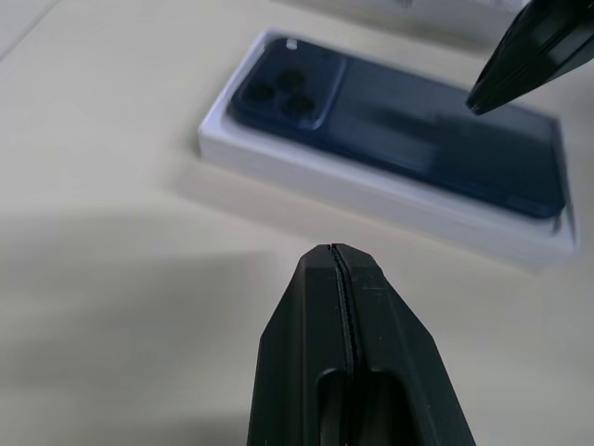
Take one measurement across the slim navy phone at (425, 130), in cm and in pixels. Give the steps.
True size ≈ 14.9 cm
Edge pixels: (248, 74), (561, 174)
Apparent size = √((561 − 248)² + (174 − 74)²) = 329 px
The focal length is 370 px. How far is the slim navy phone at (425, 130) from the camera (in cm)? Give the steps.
Depth = focal length × true size ÷ apparent size = 370 × 14.9 ÷ 329 = 16.8 cm
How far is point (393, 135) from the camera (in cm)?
16.2
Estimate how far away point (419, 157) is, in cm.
15.7
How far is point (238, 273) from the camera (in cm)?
13.6
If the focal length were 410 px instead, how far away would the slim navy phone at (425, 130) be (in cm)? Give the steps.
Depth = focal length × true size ÷ apparent size = 410 × 14.9 ÷ 329 = 18.6 cm
